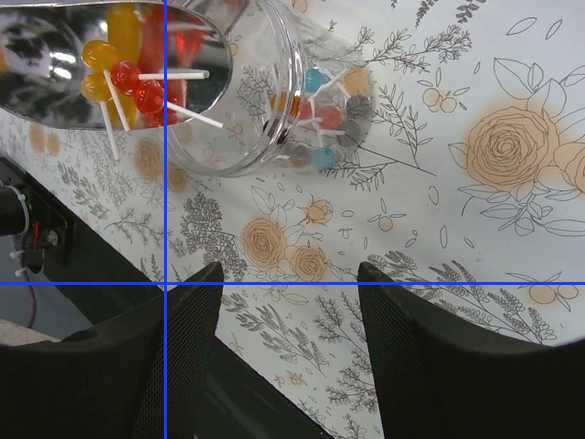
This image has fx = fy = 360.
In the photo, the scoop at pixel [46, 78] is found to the left of the gripper.
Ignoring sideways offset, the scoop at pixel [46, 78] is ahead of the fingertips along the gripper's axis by 6 cm.
